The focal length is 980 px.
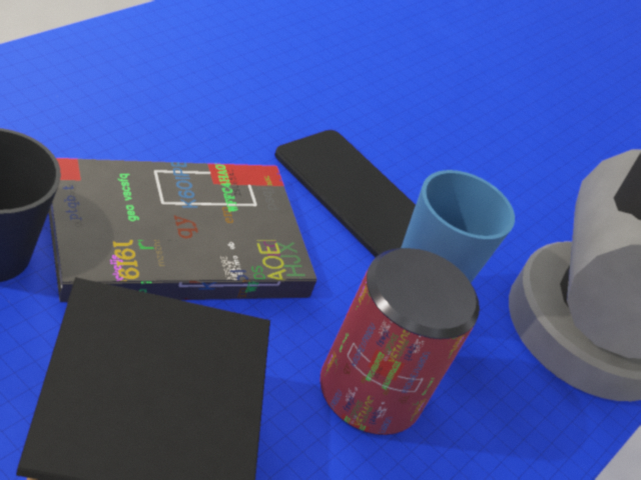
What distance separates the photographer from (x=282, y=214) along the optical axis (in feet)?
2.46

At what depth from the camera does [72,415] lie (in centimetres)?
52.1

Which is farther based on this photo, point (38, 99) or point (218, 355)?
point (38, 99)

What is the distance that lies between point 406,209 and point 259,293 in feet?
0.57

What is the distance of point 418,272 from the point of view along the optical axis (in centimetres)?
61.0

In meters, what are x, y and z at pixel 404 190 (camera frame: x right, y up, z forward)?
(0.072, 0.043, 0.847)

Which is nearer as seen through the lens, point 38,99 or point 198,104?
point 38,99

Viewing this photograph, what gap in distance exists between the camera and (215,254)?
2.294ft

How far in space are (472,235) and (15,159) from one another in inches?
12.15

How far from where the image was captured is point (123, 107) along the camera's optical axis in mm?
818

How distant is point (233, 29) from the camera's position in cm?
95.1

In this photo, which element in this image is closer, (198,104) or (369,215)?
(369,215)

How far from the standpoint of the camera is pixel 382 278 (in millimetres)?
597

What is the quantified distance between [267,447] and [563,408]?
0.763ft

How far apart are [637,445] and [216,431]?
3.943 feet

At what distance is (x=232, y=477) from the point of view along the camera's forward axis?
52.2cm

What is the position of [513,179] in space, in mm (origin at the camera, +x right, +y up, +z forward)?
(178, 56, 906)
